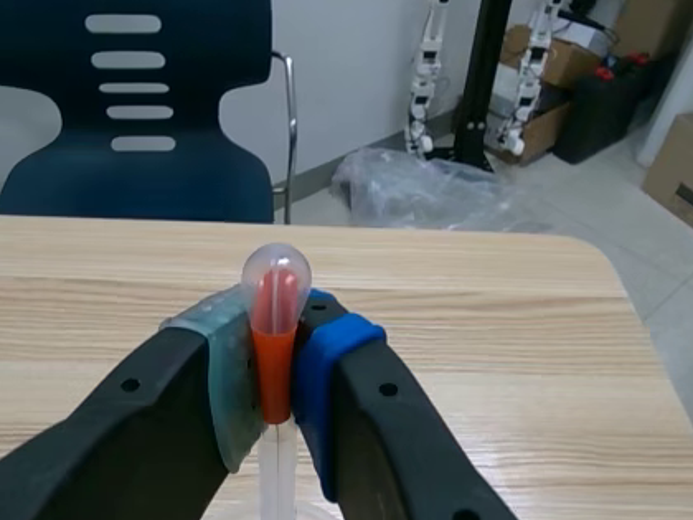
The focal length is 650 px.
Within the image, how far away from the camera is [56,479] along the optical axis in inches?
2.61

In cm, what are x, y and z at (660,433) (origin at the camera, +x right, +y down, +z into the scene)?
(19.5, 10.8, 39.5)

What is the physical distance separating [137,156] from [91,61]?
0.17 metres

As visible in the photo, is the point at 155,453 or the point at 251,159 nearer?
the point at 155,453

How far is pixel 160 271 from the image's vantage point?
1.547 ft

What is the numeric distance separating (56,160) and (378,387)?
1.09 m

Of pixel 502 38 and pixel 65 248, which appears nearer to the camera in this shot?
pixel 65 248

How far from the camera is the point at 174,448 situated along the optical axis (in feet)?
0.29

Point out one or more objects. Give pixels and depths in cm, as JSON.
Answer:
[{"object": "dropper", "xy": [276, 283], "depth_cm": 10.7}]

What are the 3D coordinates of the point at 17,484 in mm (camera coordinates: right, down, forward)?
(-34, 23, 65)

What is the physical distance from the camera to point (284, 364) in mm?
112

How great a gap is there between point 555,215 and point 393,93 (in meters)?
0.53

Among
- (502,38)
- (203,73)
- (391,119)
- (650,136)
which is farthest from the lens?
(650,136)

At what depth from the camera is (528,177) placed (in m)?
1.83

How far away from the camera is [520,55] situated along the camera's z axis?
5.615 feet

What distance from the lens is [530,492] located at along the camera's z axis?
35.8 cm

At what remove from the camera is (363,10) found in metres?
1.48

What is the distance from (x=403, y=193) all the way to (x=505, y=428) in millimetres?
1230
